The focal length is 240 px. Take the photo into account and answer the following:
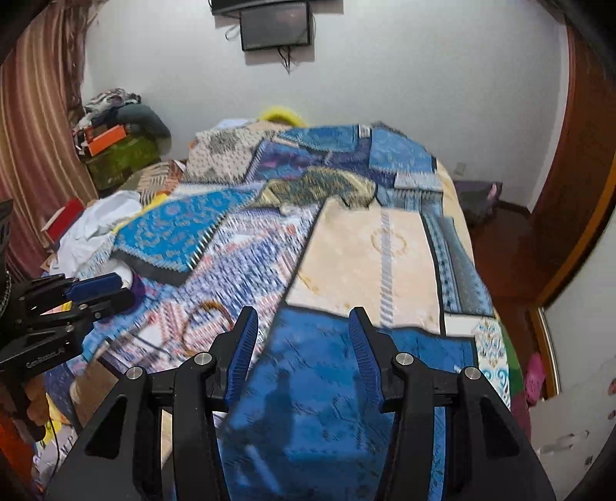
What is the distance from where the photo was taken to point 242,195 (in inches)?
19.33

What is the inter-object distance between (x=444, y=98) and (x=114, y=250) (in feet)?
5.432

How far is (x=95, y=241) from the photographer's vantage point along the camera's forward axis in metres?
0.590

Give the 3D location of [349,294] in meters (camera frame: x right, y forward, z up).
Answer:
(0.052, 0.242, -0.041)

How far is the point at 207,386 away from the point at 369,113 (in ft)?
4.938

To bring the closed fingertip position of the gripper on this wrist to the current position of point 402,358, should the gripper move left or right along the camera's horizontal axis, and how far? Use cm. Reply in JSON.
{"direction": "right", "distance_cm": 3.5}

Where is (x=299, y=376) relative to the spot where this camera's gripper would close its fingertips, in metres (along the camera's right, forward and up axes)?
(-0.001, 0.034, -0.055)

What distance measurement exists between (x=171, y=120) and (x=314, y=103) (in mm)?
1042

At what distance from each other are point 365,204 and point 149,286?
1.257 feet

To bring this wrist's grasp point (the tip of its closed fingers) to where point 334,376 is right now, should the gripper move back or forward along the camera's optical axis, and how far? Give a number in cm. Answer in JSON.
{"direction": "forward", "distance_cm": 3.6}

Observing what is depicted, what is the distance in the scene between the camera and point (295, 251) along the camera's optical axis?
0.914 feet

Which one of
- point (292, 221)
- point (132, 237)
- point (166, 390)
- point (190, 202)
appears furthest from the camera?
point (190, 202)

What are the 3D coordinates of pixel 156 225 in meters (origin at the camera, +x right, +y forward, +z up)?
(-0.265, 0.379, 0.055)

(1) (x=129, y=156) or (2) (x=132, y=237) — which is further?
(1) (x=129, y=156)

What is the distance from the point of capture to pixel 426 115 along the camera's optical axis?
111.3 centimetres

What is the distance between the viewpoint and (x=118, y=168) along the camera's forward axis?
1.162 meters

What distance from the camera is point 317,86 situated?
113.4cm

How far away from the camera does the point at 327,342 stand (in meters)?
0.190

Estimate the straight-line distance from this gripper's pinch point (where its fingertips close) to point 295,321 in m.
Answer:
0.083

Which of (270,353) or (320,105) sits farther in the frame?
(320,105)

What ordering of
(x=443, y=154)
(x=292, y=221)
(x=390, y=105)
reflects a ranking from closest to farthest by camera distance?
(x=292, y=221)
(x=390, y=105)
(x=443, y=154)

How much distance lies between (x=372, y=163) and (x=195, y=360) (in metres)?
0.653

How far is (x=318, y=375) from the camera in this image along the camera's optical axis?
165mm

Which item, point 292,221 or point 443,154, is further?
point 443,154

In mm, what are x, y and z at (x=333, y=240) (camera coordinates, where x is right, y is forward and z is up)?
(43, 304, 19)

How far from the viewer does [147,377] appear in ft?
0.205

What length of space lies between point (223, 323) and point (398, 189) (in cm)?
48.1
